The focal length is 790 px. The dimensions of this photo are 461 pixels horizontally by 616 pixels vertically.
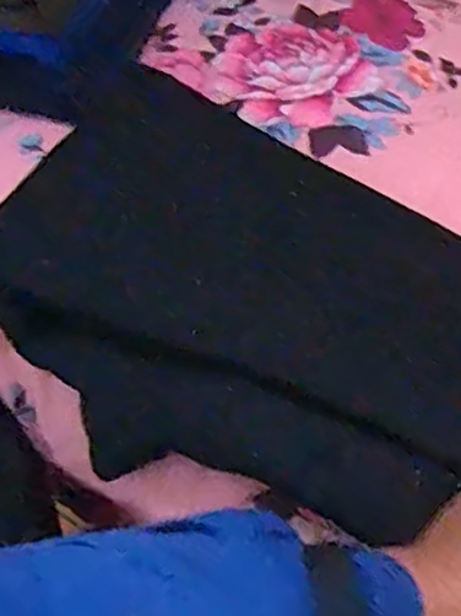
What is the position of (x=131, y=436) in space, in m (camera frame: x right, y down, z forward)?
(-0.061, 0.080, 0.507)

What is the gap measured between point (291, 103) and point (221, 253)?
15.0 centimetres

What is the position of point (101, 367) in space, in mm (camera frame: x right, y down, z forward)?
(-82, 38, 518)

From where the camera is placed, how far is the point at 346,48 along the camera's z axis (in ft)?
2.106

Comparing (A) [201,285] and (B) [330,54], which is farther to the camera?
(B) [330,54]

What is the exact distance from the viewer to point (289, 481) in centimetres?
49.6

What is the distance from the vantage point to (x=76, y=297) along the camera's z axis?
0.526 metres

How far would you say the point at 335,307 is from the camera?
20.80 inches

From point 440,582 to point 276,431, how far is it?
0.156 metres

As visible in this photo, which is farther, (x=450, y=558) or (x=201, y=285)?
(x=201, y=285)

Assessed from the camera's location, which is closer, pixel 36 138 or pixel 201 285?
pixel 201 285

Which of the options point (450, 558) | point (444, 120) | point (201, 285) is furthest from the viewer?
point (444, 120)

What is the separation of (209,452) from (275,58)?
0.325 meters

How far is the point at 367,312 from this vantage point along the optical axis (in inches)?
20.76

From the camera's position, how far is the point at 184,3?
0.700 m

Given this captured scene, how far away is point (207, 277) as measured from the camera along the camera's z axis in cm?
53.7

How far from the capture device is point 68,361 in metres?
0.518

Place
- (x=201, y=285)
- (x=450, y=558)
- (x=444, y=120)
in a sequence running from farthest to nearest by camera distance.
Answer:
1. (x=444, y=120)
2. (x=201, y=285)
3. (x=450, y=558)

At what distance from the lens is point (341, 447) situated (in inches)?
19.63

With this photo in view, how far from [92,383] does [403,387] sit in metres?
0.199

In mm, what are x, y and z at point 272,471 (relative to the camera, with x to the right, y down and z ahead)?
(27, 102, 500)

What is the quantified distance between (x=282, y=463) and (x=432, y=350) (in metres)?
0.121
